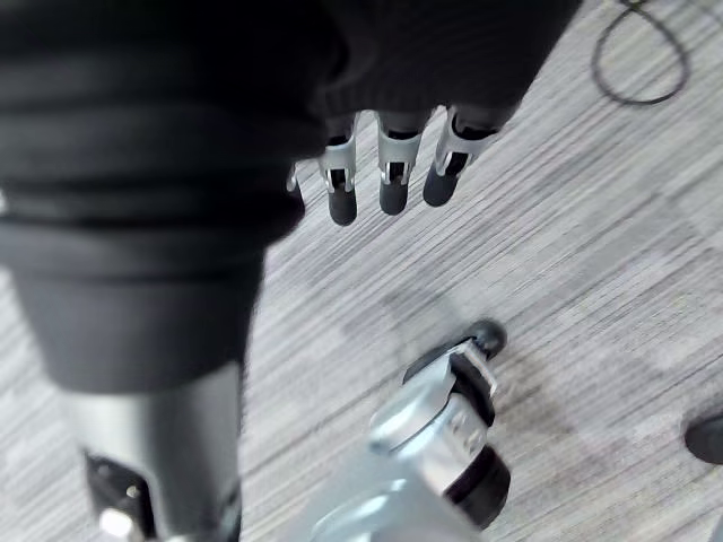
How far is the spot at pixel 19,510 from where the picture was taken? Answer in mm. About 719 mm.
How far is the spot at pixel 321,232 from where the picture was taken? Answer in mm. About 596 mm.
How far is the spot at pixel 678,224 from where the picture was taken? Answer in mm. About 480 mm.
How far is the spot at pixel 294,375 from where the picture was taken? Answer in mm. About 595 mm.
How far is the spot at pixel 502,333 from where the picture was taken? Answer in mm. About 531 mm.
